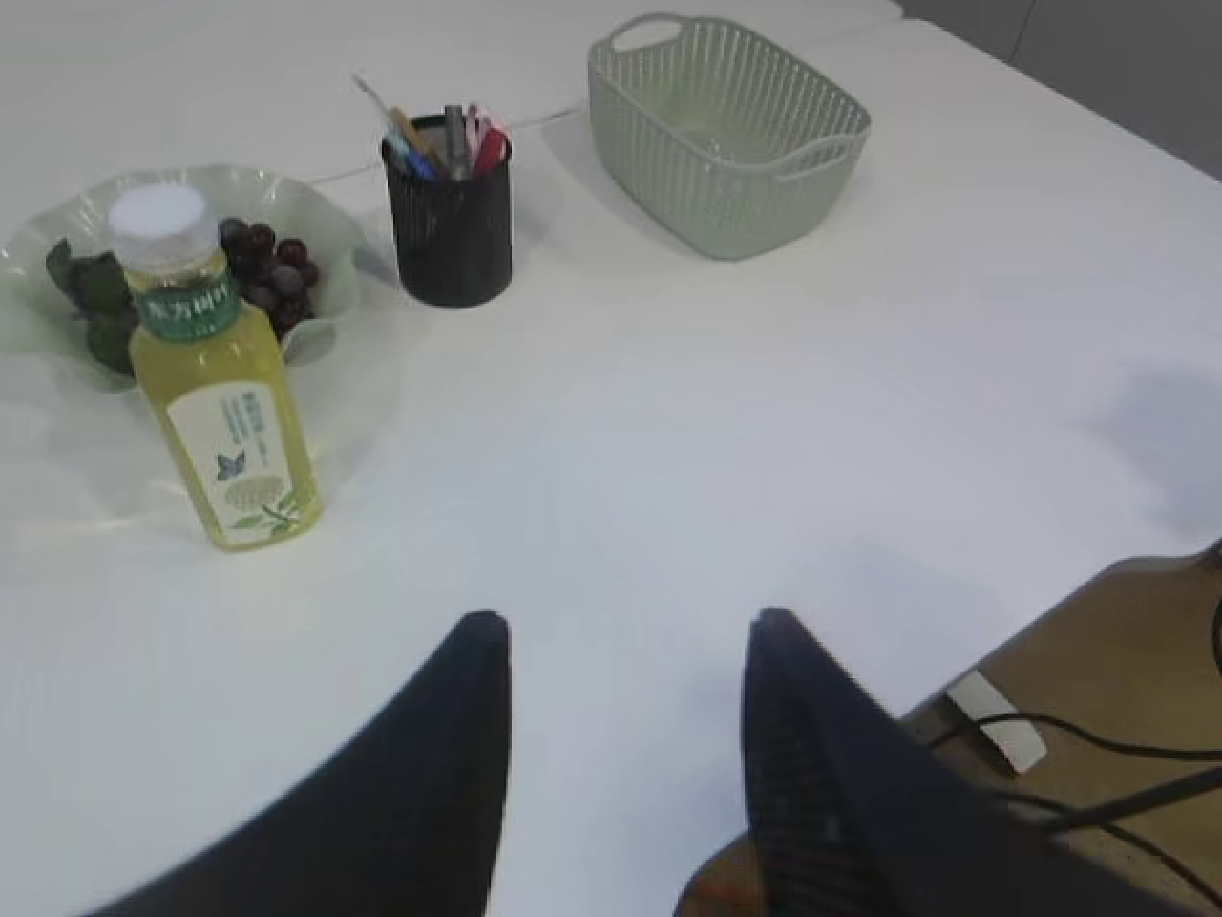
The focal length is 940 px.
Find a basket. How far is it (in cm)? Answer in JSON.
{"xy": [736, 144], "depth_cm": 81.2}
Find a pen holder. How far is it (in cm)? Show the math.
Position in the image: (451, 224)
Opposite edges: (394, 224), (510, 224)
Size in the image = 510 - 394 = 116 px
Actual size ~ 7.6 cm
Distance = focal length * actual size / size in the image = 940 * 7.6 / 116 = 61.6 cm
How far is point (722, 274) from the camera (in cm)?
69.8
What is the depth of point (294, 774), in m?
0.43
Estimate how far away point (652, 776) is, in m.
0.44
